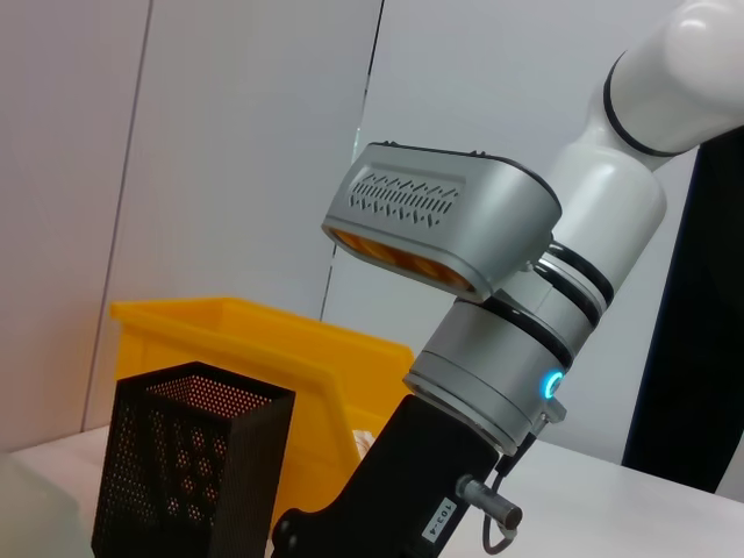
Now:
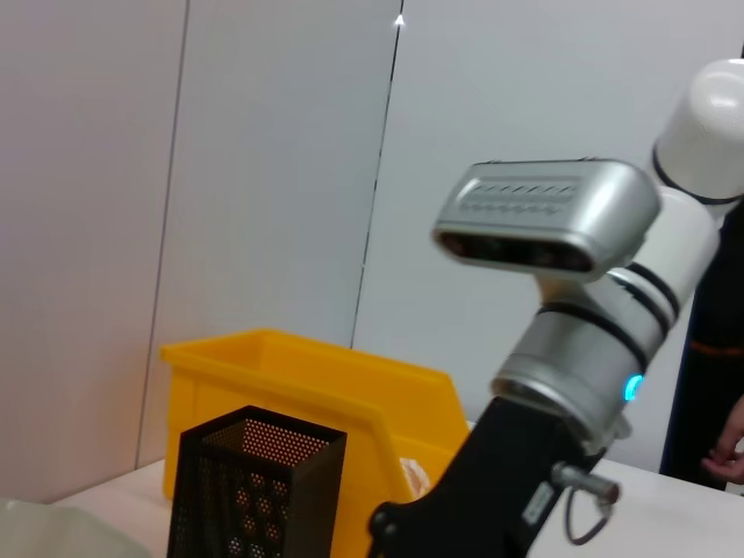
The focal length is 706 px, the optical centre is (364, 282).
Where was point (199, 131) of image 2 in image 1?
[164, 85]
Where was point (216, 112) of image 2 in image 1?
[184, 67]
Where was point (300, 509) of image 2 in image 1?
[238, 464]
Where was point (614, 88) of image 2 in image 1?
[595, 76]
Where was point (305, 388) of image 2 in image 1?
[256, 348]
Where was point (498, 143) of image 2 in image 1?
[476, 126]
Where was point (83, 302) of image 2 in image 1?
[30, 250]
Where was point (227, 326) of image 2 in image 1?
[187, 291]
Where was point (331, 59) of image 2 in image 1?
[310, 28]
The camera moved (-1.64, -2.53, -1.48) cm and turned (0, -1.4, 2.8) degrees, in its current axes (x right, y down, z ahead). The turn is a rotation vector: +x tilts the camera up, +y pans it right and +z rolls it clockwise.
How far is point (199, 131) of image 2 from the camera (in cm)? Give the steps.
Same point in image 1: (164, 85)
Lens distortion: small
Corrected for the turn = (164, 85) rotated by (0, 1.4, -2.8) degrees = (173, 96)
Disparity in y = 96 - 131 = -35 px
Pixels from centre = 96 - 282 = -186 px
Depth = (focal length * move down - pixels from centre * move ahead) / disparity = (706 * (-2.53) - (-186) * (-1.48)) / (-35) = (-1786.18 - 275.28) / (-35) = -2061.46 / (-35) = 58.9 cm
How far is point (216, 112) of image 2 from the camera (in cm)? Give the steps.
Same point in image 1: (184, 67)
Lens distortion: small
Corrected for the turn = (184, 67) rotated by (0, 1.4, -2.8) degrees = (192, 77)
Disparity in y = 77 - 112 = -35 px
Pixels from centre = 77 - 282 = -205 px
Depth = (focal length * move down - pixels from centre * move ahead) / disparity = (706 * (-2.53) - (-205) * (-1.48)) / (-35) = (-1786.18 - 303.4) / (-35) = -2089.58 / (-35) = 59.7 cm
